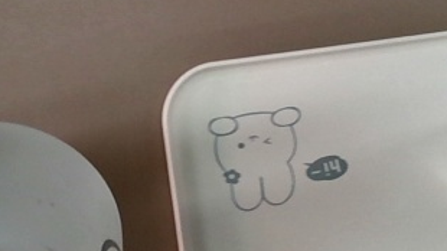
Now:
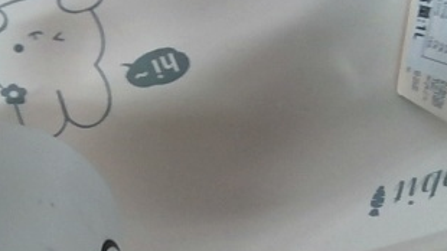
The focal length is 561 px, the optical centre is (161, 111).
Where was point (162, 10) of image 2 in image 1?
[334, 130]
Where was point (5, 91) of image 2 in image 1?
[226, 174]
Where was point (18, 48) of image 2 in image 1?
[240, 145]
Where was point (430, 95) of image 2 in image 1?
out of view
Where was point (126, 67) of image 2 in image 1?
[307, 165]
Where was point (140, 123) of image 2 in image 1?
[310, 205]
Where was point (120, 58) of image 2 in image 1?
[304, 159]
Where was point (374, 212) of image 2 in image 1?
out of view
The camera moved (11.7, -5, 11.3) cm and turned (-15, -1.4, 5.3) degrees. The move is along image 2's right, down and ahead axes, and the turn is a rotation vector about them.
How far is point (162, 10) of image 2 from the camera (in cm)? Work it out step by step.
In image 1: (334, 130)
Lens distortion: small
Corrected for the turn = (334, 130) rotated by (15, 1.4, -5.3) degrees = (349, -37)
Shift in x = 349 − 162 = 187 px
Pixels from centre = 349 − 161 = 188 px
Depth = (focal length × move right − pixels from centre × move ahead) / shift = (561 × 11.7 − 188 × 11.3) / 187 = (6563.7 − 2124.4) / 187 = 4439.3 / 187 = 23.7 cm
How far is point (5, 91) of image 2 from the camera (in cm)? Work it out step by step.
In image 1: (226, 174)
Lens distortion: small
Corrected for the turn = (226, 174) rotated by (15, 1.4, -5.3) degrees = (239, 19)
Shift in x = 239 − 5 = 234 px
Pixels from centre = 239 − 161 = 78 px
Depth = (focal length × move right − pixels from centre × move ahead) / shift = (561 × 11.7 − 78 × 11.3) / 234 = (6563.7 − 881.4) / 234 = 5682.3 / 234 = 24.3 cm
